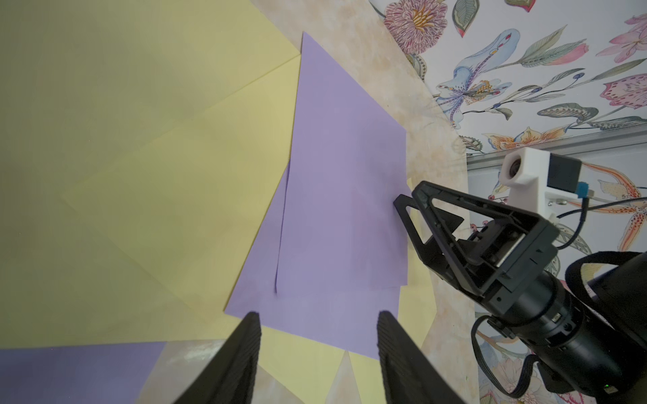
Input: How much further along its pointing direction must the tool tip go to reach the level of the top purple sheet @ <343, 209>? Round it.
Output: 12 centimeters
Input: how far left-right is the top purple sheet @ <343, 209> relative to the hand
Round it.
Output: right: 2 centimeters
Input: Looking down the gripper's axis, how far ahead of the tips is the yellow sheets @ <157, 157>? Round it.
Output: 4 centimeters
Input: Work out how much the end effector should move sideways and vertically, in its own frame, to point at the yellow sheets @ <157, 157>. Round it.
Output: left: 8 centimeters, up: 5 centimeters
